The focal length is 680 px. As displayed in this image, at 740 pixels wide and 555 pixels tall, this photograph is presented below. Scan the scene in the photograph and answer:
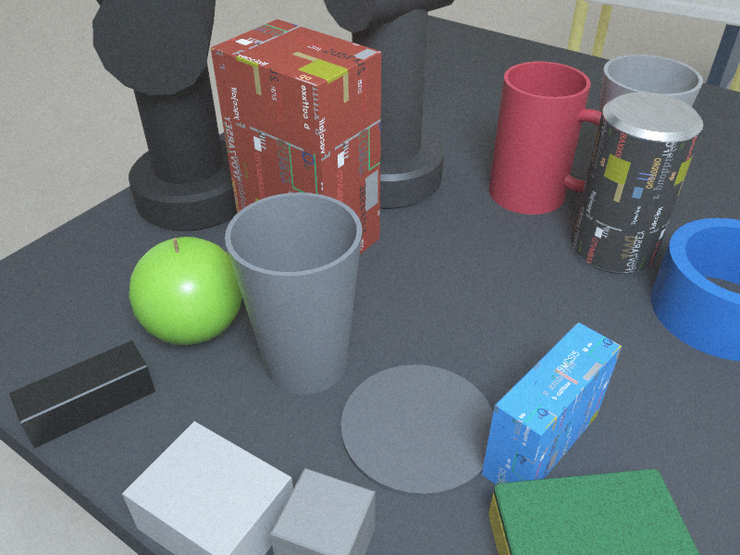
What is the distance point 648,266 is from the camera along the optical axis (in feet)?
1.712

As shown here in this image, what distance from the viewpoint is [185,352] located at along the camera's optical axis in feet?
1.514

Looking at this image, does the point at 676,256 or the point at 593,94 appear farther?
the point at 593,94

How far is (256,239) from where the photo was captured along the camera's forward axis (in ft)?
1.348

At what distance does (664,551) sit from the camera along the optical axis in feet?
1.063

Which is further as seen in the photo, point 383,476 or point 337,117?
point 337,117

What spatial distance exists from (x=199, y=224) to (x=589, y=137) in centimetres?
39.3

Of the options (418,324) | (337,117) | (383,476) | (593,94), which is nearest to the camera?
(383,476)

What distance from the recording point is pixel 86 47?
2387mm

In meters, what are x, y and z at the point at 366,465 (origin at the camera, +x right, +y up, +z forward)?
(-0.002, -0.108, 0.390)

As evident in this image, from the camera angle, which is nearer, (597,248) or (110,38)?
(110,38)

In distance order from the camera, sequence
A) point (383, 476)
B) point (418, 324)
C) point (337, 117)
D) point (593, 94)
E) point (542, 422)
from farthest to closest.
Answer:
1. point (593, 94)
2. point (418, 324)
3. point (337, 117)
4. point (383, 476)
5. point (542, 422)

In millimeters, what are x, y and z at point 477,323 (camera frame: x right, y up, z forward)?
(77, -33, 482)

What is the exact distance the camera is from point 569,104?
516 millimetres

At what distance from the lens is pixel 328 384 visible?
17.13 inches

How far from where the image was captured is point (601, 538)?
1.079 ft

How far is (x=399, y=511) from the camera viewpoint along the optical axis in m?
0.373

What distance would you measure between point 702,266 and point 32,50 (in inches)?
97.39

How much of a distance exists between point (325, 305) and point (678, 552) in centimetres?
21.4

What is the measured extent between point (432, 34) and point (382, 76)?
0.394 metres

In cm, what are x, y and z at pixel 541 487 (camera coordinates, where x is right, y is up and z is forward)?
(8.9, -10.9, 35.0)

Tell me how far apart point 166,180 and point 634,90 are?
14.74 inches

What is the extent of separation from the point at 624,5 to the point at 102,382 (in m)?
1.435
